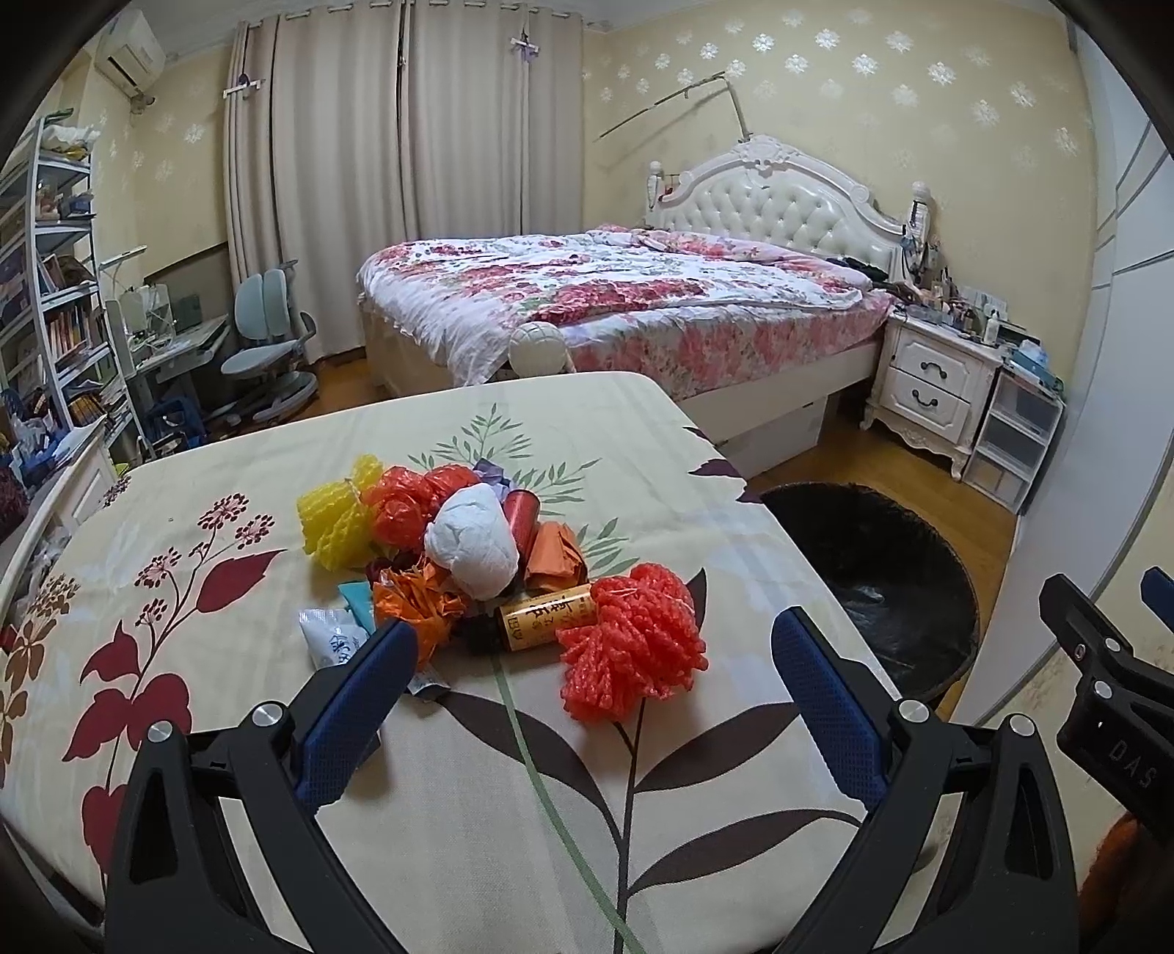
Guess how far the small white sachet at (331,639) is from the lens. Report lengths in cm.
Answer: 18.8
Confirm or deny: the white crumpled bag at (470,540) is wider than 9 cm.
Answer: Nope.
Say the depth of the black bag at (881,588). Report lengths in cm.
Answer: 43.6
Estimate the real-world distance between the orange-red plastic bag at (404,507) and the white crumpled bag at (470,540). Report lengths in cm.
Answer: 5.6
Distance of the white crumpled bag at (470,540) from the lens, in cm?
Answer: 20.2
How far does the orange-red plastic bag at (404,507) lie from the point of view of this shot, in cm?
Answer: 23.1
